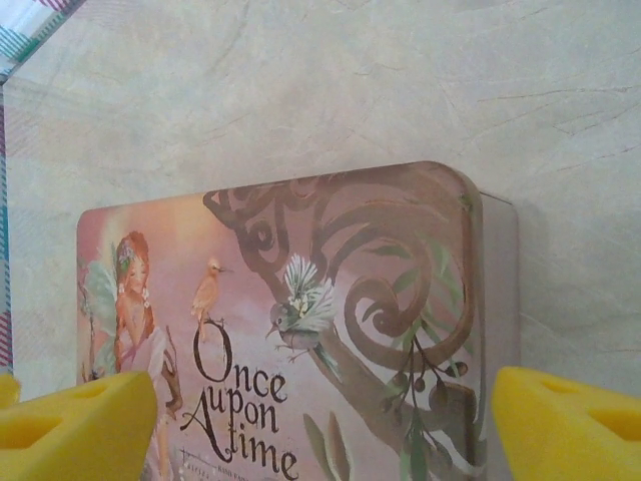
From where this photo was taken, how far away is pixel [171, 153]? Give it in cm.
33.3 cm
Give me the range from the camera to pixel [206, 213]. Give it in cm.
17.1 cm
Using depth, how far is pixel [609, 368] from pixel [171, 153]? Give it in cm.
32.3 cm
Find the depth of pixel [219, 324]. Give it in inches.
6.6 in
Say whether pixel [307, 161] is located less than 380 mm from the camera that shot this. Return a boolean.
True
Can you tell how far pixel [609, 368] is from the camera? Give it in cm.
15.5 cm
